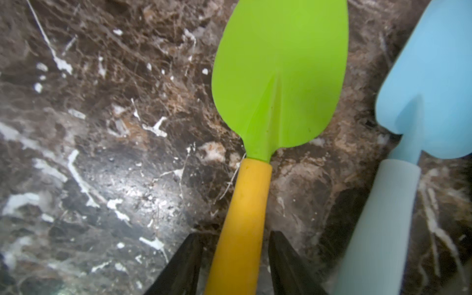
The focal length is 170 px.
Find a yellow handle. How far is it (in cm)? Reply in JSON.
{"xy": [235, 264], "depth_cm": 7.4}
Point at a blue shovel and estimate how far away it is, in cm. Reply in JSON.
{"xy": [423, 107], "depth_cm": 10.0}
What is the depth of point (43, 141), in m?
0.090
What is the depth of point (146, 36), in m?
0.093
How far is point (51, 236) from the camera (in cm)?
9.2
